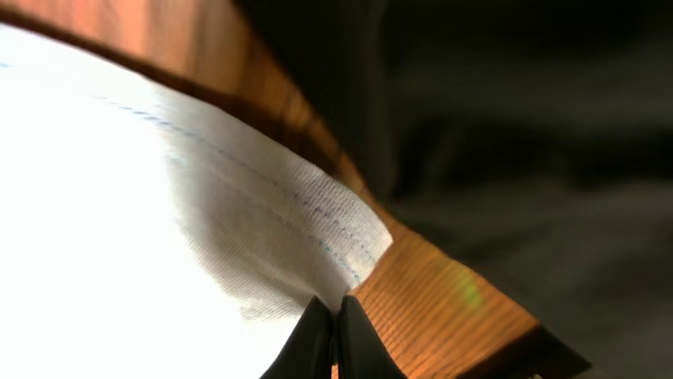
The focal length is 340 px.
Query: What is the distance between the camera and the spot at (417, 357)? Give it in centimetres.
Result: 18.5 centimetres or so.
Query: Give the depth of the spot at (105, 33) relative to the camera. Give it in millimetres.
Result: That's 76 millimetres.
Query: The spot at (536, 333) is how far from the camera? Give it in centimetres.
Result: Depth: 14.9 centimetres.
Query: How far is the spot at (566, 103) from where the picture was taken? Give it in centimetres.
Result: Looks like 9.1 centimetres.
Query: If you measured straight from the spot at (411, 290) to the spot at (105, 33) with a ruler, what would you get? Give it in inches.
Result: Best guess: 5.3 inches.
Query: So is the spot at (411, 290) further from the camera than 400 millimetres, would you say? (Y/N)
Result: N
